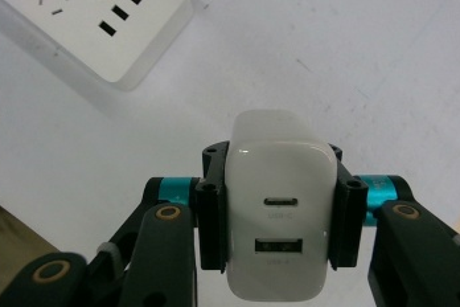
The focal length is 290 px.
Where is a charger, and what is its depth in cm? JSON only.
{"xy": [280, 162], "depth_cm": 7.6}
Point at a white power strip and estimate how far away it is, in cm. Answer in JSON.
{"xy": [115, 25], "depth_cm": 19.5}
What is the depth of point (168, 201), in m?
0.08
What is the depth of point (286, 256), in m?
0.08
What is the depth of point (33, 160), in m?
0.22
